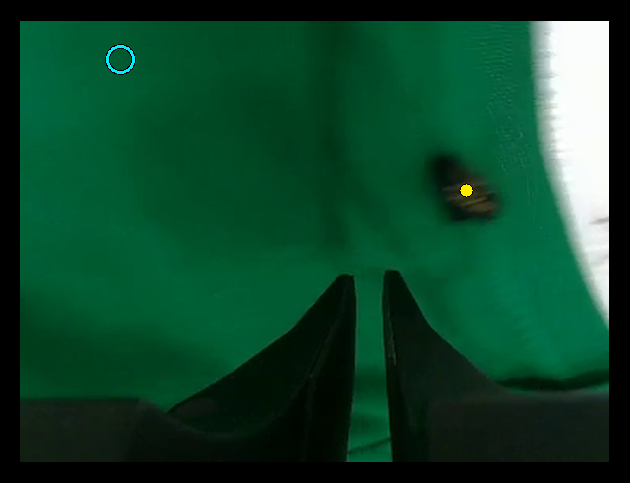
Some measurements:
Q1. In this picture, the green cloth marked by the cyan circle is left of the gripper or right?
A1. left

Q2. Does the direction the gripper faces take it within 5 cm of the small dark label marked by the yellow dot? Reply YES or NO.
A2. YES

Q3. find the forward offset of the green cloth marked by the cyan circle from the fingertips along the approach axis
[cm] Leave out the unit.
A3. 2.2

